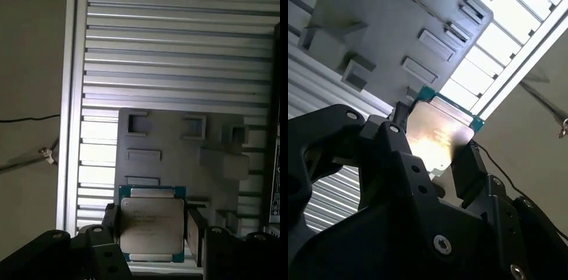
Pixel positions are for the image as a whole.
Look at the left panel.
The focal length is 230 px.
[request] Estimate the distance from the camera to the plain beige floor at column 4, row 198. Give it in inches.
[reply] Roughly 48.2 inches from the viewpoint.
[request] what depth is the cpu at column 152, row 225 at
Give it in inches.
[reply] Estimated at 6.1 inches.
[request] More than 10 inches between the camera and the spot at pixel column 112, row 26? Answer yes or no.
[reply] Yes
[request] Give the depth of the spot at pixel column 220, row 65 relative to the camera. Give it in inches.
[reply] Somewhere near 16.0 inches.
